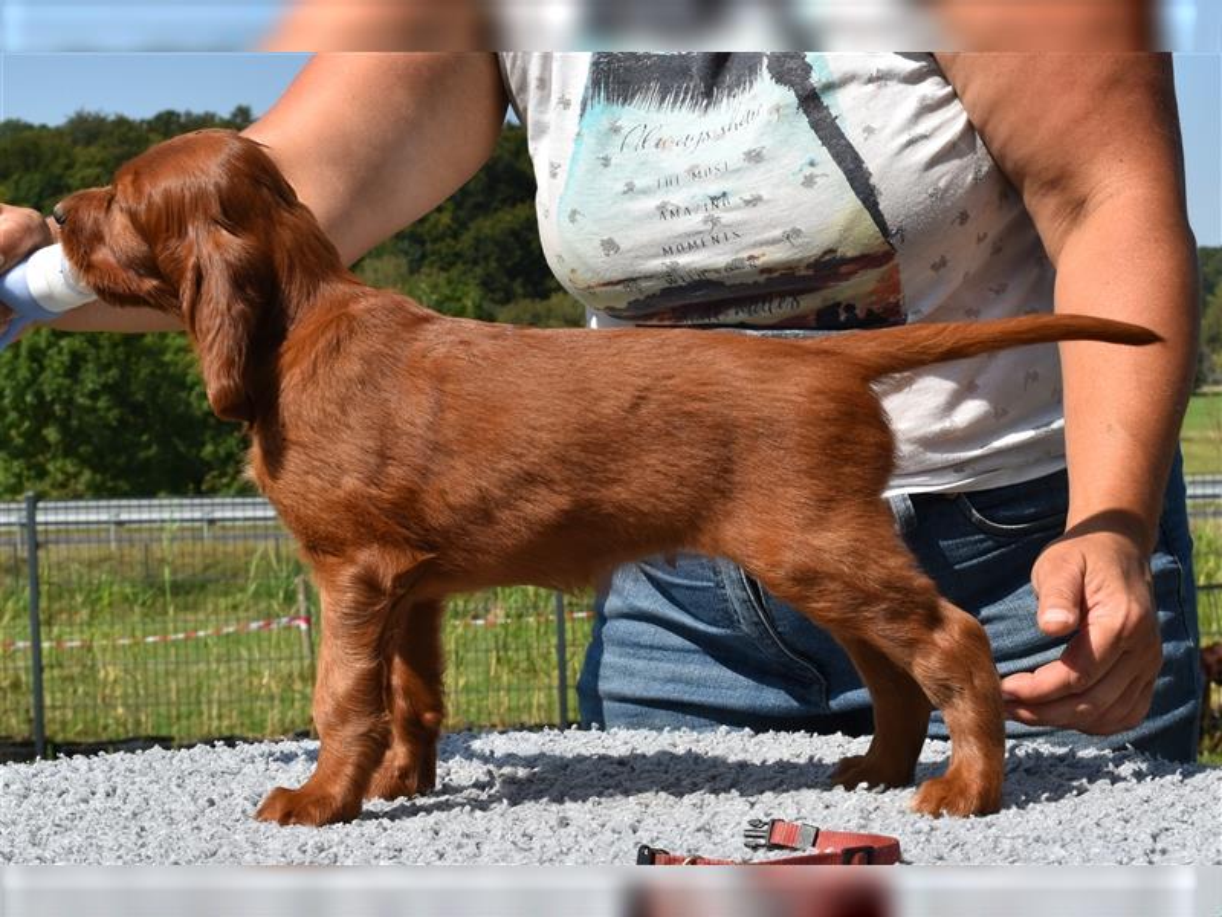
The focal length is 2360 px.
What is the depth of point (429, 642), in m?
1.457
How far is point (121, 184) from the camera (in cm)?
132.4
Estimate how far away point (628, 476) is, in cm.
131.2
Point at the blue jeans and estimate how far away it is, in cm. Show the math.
Position in the image: (816, 685)
Endpoints: (587, 657), (1192, 593)
Apparent span = sqrt((1192 - 587)^2 + (657 - 593)^2) = 608 px
Real span ≈ 44.0 cm
Depth = focal length * real span / apparent span = 2360 * 44.0 / 608 = 170.8 cm
